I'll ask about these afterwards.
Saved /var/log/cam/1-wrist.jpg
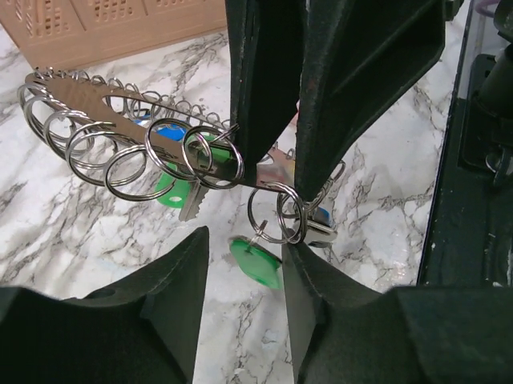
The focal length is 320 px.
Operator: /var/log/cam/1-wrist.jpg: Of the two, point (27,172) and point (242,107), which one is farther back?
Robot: point (27,172)
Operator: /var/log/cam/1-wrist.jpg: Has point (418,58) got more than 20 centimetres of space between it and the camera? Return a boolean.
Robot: false
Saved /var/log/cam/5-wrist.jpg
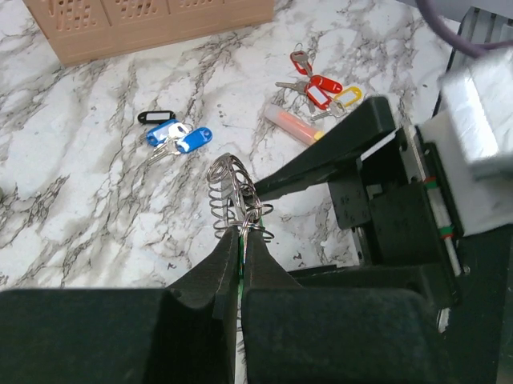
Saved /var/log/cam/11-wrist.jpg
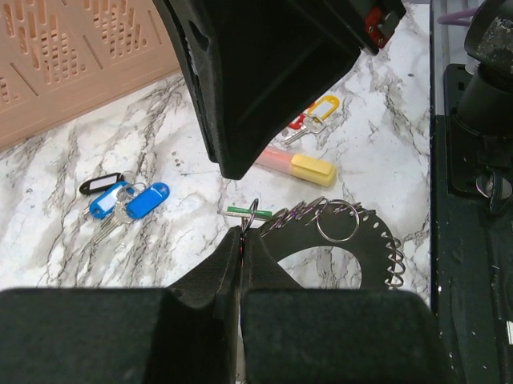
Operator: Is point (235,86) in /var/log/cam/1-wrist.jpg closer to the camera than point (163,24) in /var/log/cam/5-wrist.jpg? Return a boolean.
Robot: true
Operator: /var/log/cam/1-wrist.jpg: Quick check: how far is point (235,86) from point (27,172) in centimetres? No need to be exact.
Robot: 31 centimetres
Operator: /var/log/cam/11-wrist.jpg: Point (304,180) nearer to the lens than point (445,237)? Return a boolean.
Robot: false
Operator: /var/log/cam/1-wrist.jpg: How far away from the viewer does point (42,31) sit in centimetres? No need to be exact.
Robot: 38 centimetres
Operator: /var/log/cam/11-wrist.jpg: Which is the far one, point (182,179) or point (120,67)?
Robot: point (120,67)
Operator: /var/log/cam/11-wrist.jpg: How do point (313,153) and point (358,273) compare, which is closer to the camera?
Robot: point (358,273)
